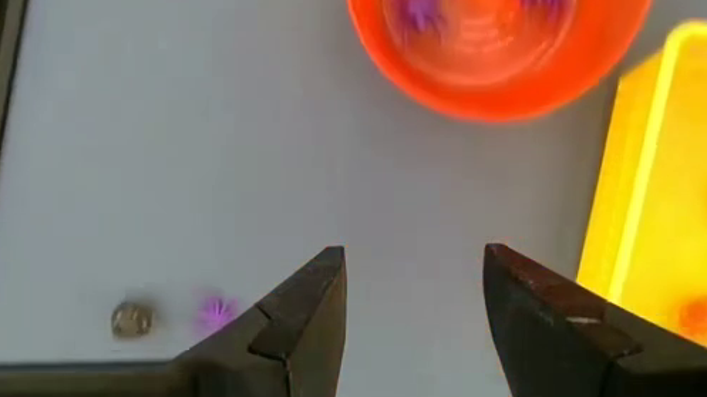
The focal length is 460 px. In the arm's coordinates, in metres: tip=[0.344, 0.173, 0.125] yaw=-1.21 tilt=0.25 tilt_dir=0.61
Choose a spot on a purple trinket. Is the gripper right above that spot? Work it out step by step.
Purple trinket: pixel (212, 313)
Going straight down, the gripper lands at: (404, 203)
Gap right in the picture ≈ -0.101 m
Gap up in the picture ≈ -0.060 m
Picture right, in the arm's axes = (cos(yaw), sin(yaw)) = (cos(-1.21), sin(-1.21)) = (0.353, -0.936)
Picture up, in the arm's axes = (-sin(yaw), cos(yaw)) = (0.936, 0.353)
Move = gap right × picture right + gap up × picture up = -0.101 × (0.353, -0.936) + (-0.060) × (0.936, 0.353) = (-0.092, 0.073) m
Goal = tip + move = (0.344, 0.173) + (-0.092, 0.073) = (0.252, 0.246) m
Length of the move = √((-0.092)² + 0.073²) = 0.117 m
Lined up (within 0.02 m)? 0.117 ≥ 0.02, so no
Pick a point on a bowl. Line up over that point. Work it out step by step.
Bowl: pixel (500, 12)
Going straight down, the gripper lands at: (404, 203)
Gap right in the picture ≈ 0.043 m
Gap up in the picture ≈ 0.092 m
Picture right, in the arm's axes = (cos(yaw), sin(yaw)) = (cos(-1.21), sin(-1.21)) = (0.353, -0.936)
Picture up, in the arm's axes = (-sin(yaw), cos(yaw)) = (0.936, 0.353)
Move = gap right × picture right + gap up × picture up = 0.043 × (0.353, -0.936) + 0.092 × (0.936, 0.353) = (0.101, -0.008) m
Goal = tip + move = (0.344, 0.173) + (0.101, -0.008) = (0.445, 0.165) m
Length of the move = √(0.101² + (-0.008)²) = 0.101 m
Lined up to begin with (within 0.02 m)? 0.101 ≥ 0.02, so no
